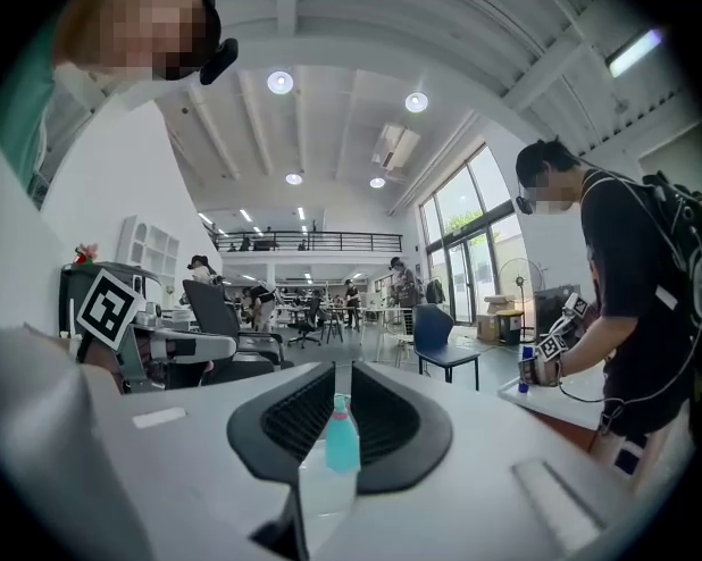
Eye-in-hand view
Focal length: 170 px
Q1. At what distance from the camera does the spot at pixel (289, 164) appear?
A1. 5.08 m

Q2. If you measured from the camera, how much farther would the spot at pixel (373, 202) be than the spot at pixel (409, 174)?
A2. 1.28 m

Q3. Say how far the spot at pixel (289, 164) is from the spot at pixel (373, 202).
A3. 3.38 m

Q4. Tell me how far into the scene the spot at pixel (311, 149) sits, measured from the camera.
A4. 4.53 m

Q5. What's the range from the camera to the spot at pixel (411, 251)?
A5. 5.69 m

